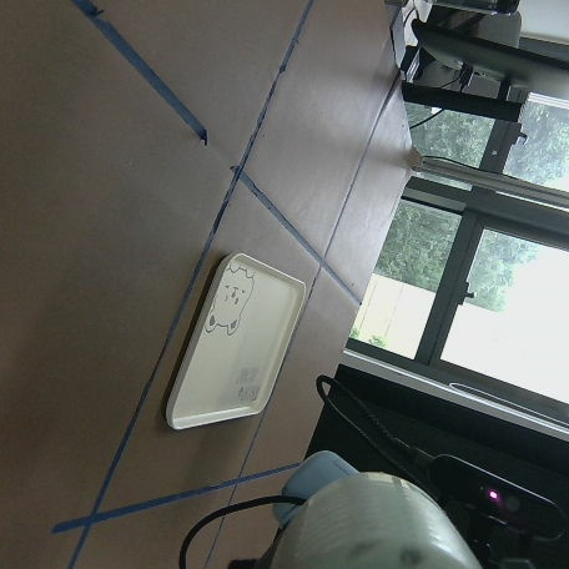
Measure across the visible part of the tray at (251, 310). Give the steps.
Physical size ~ 22.4 cm
Opposite edges: (210, 422), (266, 266)
Apparent size = sqrt((266 - 210)**2 + (422 - 266)**2) = 166 px
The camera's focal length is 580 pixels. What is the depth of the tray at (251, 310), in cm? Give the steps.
Depth = focal length * physical size / apparent size = 580 * 22.4 / 166 = 78.3 cm
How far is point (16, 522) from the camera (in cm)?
48.4
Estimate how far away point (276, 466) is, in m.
1.154
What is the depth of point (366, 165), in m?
1.110
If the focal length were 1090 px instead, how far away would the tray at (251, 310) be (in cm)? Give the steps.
Depth = focal length * physical size / apparent size = 1090 * 22.4 / 166 = 147.1 cm
